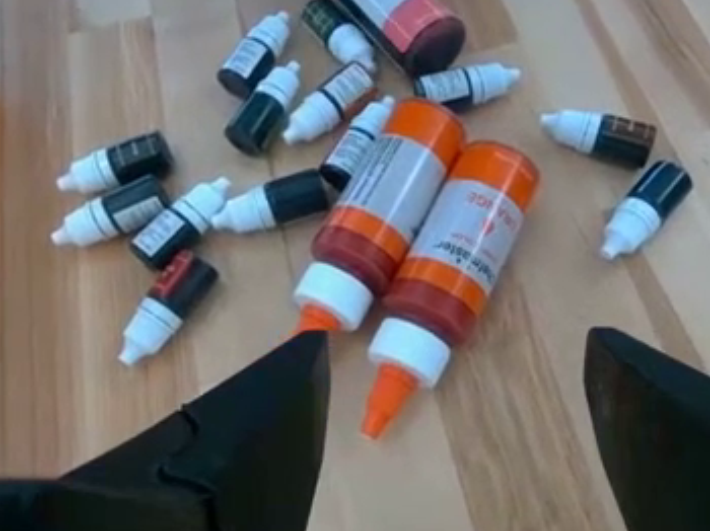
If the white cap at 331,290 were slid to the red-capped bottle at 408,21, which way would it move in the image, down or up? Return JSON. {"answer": "up"}
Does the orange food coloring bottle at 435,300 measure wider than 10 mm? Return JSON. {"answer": true}
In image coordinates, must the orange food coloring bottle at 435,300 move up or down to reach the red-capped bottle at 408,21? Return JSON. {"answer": "up"}
